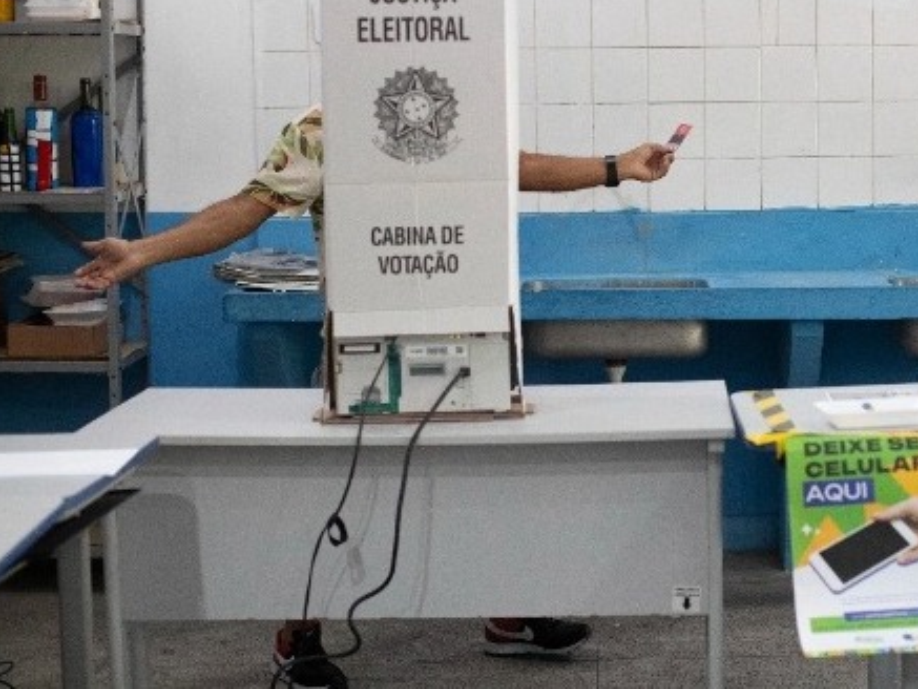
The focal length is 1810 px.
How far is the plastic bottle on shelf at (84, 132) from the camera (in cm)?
521.5
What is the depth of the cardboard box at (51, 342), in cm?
517.2
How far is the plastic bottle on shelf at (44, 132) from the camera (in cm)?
518.4
